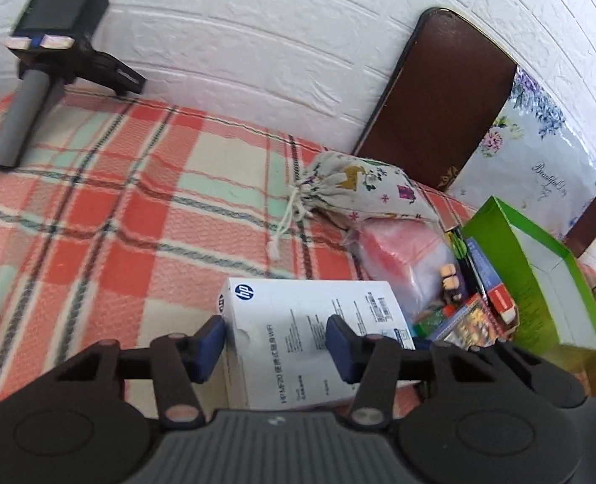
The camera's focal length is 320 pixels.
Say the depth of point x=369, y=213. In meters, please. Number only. 0.258
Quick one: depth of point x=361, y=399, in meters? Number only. 0.066
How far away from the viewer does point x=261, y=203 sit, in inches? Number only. 10.5
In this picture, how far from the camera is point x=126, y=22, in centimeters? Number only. 26.5
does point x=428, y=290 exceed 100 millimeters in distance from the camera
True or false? true
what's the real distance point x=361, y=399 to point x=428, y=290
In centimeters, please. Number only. 19.5
